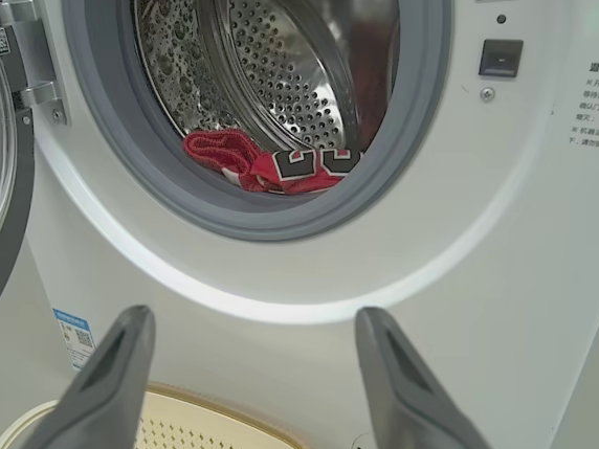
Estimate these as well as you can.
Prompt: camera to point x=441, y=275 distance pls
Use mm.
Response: Its depth is about 380mm.

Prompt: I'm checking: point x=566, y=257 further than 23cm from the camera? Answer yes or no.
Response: Yes

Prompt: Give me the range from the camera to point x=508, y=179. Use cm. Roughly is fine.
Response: Looks like 35cm.

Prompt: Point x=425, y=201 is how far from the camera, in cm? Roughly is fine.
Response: About 38cm from the camera.

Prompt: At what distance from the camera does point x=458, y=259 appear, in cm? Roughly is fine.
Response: Looks like 37cm.

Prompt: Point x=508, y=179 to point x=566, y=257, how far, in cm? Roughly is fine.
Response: Just about 6cm.

